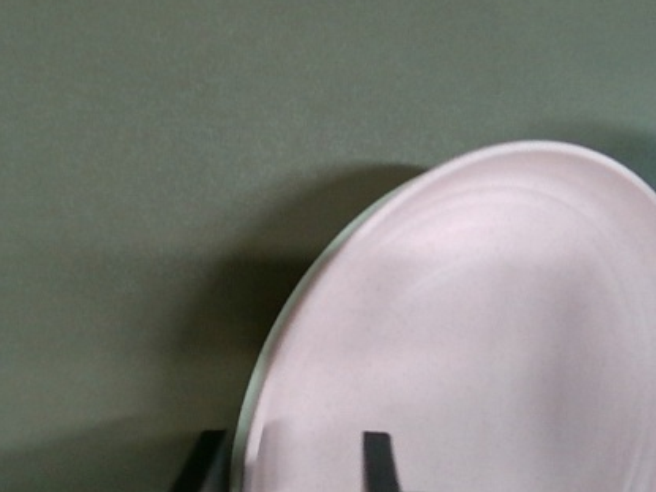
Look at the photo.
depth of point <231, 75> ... 179 millimetres
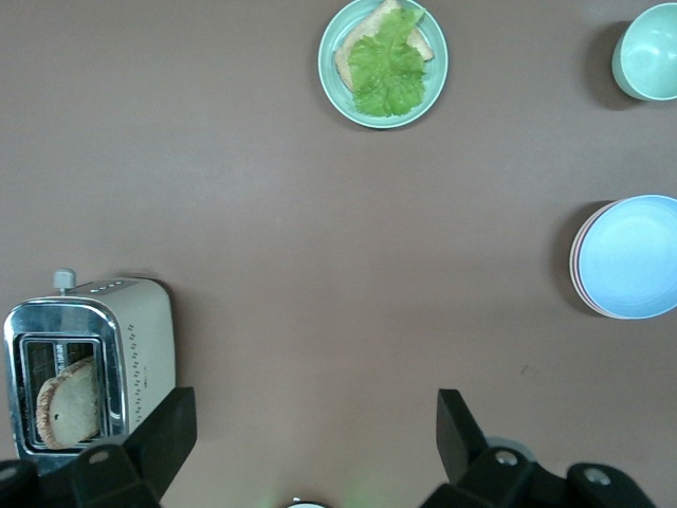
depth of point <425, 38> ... 628 millimetres
